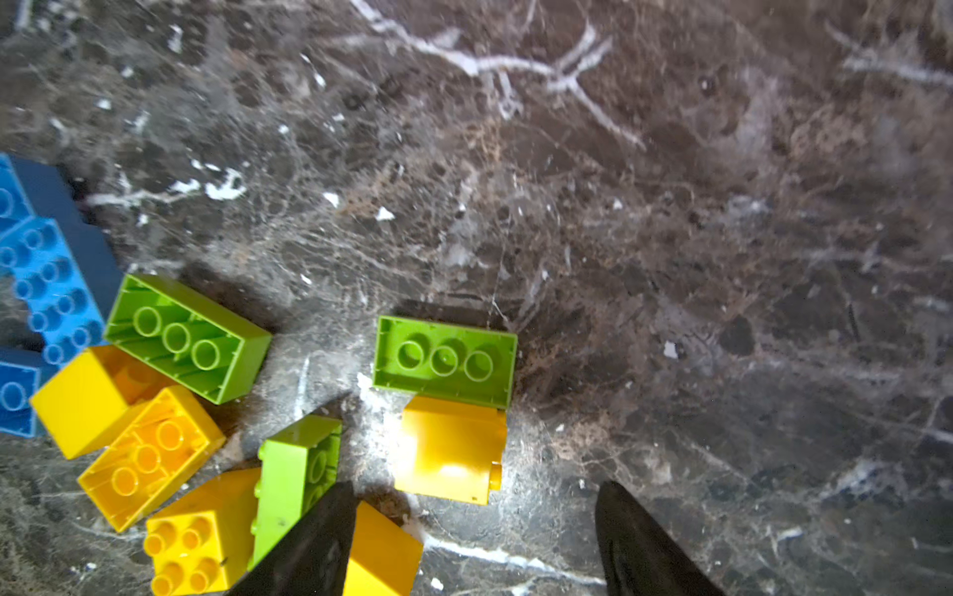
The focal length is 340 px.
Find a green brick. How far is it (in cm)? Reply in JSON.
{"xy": [443, 361], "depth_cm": 15.5}
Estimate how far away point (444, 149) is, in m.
0.16
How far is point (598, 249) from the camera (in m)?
0.16
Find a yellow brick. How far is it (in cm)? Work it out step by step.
Position in the image: (448, 448)
Endpoints: (399, 443), (501, 458)
Size in the image = sqrt((501 - 399)**2 + (458 - 443)**2) = 103 px
Physical size ~ 4.1 cm
Depth = focal length * physical size / size in the image = 340 * 4.1 / 103 = 13.5 cm
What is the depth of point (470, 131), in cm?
16.0
